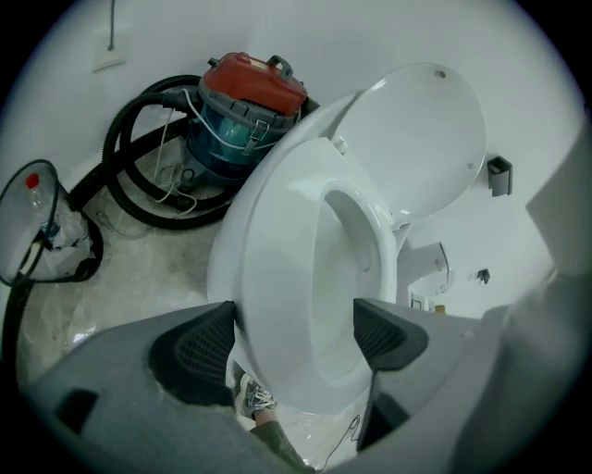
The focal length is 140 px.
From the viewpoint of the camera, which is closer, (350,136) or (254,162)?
(350,136)

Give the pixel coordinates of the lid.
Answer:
[417,139]

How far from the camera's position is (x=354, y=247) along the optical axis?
1.151ft

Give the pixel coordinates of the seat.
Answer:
(277, 277)

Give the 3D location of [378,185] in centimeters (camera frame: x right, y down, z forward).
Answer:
(20.7, -12.2, 31.3)

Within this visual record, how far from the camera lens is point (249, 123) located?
10.90 inches

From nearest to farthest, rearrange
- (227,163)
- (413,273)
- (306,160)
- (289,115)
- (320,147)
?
(306,160) → (320,147) → (289,115) → (227,163) → (413,273)

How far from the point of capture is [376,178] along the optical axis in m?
0.303

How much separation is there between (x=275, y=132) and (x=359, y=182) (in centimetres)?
27.1

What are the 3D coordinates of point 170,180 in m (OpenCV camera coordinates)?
(-0.448, -0.189, 0.379)

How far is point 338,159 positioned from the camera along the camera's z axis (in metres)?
0.234

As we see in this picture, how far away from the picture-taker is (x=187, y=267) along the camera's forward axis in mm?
376

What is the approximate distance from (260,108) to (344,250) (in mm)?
428

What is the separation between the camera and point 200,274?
394 mm

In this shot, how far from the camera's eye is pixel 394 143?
0.244m

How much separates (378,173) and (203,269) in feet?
1.906

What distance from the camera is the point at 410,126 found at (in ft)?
0.690

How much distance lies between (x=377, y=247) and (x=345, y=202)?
0.132 metres

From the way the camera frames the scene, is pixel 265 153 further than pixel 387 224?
Yes
